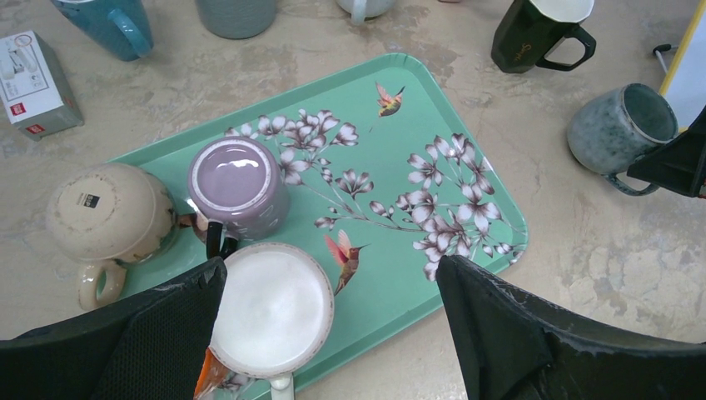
How much approach distance remains between the fingertips and the tray near column 467, row 150? I need it in cm. No need to be exact.
27 centimetres
Should the end effector go left or right so it's aligned with the grey mug near column 620, row 129?
right
How far is it, along the gripper's heading, from the fingertips to the grey mug near column 620, row 129? I need it in cm. No need to be exact.
24 centimetres
